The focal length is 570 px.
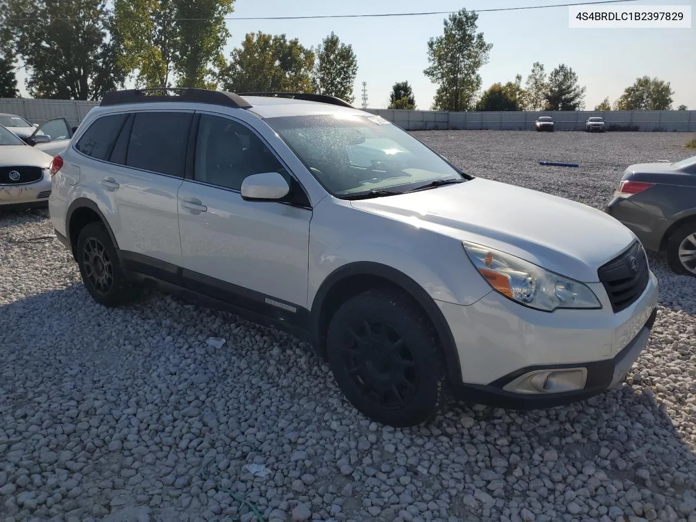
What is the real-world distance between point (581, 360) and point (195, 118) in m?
3.15

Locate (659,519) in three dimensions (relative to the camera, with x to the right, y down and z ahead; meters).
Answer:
(1.43, 1.18, 2.61)

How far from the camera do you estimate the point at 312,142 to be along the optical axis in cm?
384

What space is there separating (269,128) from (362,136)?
750mm

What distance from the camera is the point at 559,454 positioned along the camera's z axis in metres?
3.11

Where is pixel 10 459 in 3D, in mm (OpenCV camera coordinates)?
(-1803, 1060, 3045)

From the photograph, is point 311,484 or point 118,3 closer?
point 311,484

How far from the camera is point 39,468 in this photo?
3.00 meters

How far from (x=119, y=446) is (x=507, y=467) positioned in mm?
2140

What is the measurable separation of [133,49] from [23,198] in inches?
1490

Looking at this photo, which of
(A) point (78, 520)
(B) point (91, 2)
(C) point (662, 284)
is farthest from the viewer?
(B) point (91, 2)

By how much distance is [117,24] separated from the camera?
141 ft

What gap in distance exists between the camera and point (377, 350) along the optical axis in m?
3.21

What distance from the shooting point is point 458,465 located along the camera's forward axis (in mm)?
3014

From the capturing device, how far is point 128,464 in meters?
3.06

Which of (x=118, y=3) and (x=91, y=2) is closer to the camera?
(x=118, y=3)

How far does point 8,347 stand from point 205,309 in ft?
5.14

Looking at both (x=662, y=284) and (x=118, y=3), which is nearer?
(x=662, y=284)

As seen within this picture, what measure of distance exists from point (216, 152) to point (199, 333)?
1.54 m

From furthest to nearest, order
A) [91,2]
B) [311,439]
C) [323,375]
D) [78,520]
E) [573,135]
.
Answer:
[91,2] > [573,135] > [323,375] > [311,439] > [78,520]

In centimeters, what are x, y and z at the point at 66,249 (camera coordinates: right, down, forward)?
(-368, -15, 745)

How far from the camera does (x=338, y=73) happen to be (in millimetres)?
66625

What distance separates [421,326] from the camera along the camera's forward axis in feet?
9.75
